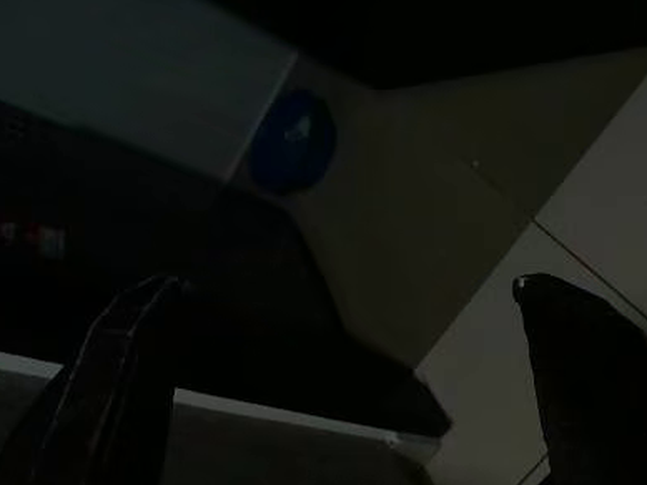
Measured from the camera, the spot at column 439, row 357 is 119.4 cm away.
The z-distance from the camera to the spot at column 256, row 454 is 88.4 cm.
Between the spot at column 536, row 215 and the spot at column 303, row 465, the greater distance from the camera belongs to the spot at column 536, row 215.
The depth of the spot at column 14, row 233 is 105.1 cm.
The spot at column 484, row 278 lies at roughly 118.7 cm from the camera.
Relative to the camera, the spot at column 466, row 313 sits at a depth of 118.0 cm.
